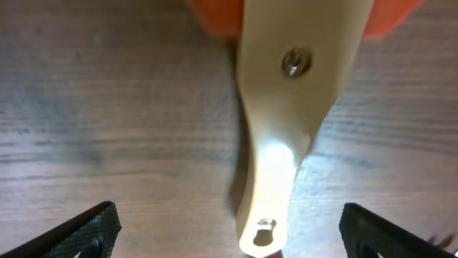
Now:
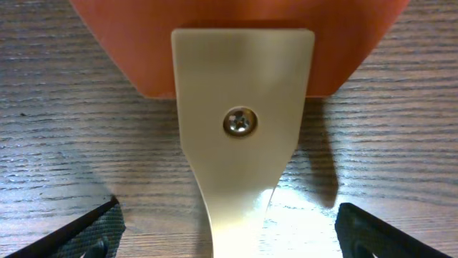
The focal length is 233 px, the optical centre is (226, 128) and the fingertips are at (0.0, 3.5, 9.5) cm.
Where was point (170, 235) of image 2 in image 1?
[207, 179]
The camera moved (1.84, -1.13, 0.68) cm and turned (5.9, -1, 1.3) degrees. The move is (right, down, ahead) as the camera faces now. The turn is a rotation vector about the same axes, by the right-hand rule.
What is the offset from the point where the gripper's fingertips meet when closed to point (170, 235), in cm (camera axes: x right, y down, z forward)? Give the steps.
Same point in image 1: (207, 179)
Lens distortion: small
With the camera's turn undone = (207, 179) rotated by (-5.9, 1, -1.3) degrees = (212, 205)
Shift in x = 212 − 170 = 42 px
Pixels from centre = 212 − 226 = -14 px
Depth = (focal length × move right − pixels from centre × move ahead) ÷ shift = (233 × 1.84 − (-14) × 0.68) ÷ 42 = (428.72 − (-9.52)) ÷ 42 = 438.24 ÷ 42 = 10.4 cm
Right of the camera = (x − centre x) × depth ÷ focal length = (170 − 226) × 10.4 ÷ 233 = -2.5 cm
Down from the camera = (y − centre y) × depth ÷ focal length = (235 − 128) × 10.4 ÷ 233 = 4.8 cm
Offset = (right, down, depth) − fingertips = (-2.5, 4.8, 10.4) − (0.0, 3.5, 9.5) = (-2.5, 1.3, 0.9) cm
Would closing now pinch that exact spot? maybe
